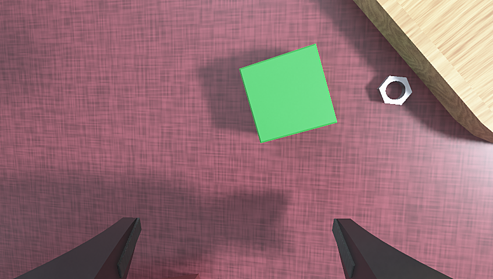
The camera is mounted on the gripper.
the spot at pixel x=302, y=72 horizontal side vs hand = right
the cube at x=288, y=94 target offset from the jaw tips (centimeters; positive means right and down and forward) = (2, -5, 2)
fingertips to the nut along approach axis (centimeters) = 4
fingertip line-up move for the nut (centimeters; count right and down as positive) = (8, -5)
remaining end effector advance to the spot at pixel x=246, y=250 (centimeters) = 3
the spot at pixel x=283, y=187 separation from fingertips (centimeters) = 5
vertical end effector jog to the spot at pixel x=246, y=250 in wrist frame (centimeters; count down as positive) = 5
